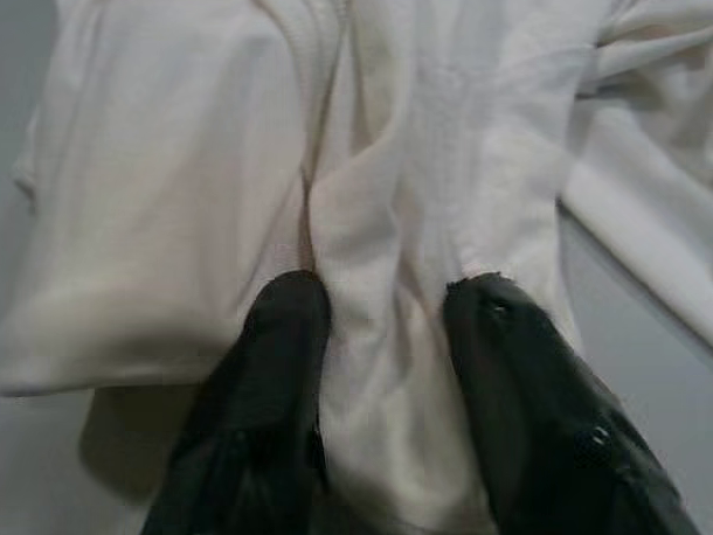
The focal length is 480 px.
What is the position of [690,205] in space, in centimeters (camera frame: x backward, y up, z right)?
(-11.4, 1.5, 8.0)

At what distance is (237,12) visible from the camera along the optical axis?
0.102 metres

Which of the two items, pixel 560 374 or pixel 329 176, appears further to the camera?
pixel 329 176

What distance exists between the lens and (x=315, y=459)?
0.071m

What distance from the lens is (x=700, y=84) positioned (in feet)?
0.396

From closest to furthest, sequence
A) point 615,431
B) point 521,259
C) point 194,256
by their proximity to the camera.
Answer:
point 615,431 → point 194,256 → point 521,259

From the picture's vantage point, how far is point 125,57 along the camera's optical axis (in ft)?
0.318

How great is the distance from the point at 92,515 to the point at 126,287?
0.050 metres

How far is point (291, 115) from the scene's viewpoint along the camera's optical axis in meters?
0.101

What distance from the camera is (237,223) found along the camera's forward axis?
93 millimetres

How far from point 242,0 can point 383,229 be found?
60mm

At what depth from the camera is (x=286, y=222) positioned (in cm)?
10.0

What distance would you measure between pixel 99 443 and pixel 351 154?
80mm

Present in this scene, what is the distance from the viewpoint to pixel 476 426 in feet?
0.264

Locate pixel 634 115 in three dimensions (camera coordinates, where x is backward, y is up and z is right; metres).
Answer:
(-0.126, 0.041, 0.074)

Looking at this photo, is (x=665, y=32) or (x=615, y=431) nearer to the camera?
(x=615, y=431)

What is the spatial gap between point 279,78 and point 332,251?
0.039m

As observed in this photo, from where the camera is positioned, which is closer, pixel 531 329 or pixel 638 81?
pixel 531 329

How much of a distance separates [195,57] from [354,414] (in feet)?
0.255

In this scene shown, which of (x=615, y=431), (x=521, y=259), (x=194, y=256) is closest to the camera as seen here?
(x=615, y=431)

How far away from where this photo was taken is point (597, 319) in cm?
10.4

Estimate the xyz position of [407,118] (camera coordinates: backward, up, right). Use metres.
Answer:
(-0.097, 0.030, 0.010)

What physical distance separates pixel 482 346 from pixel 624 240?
56mm
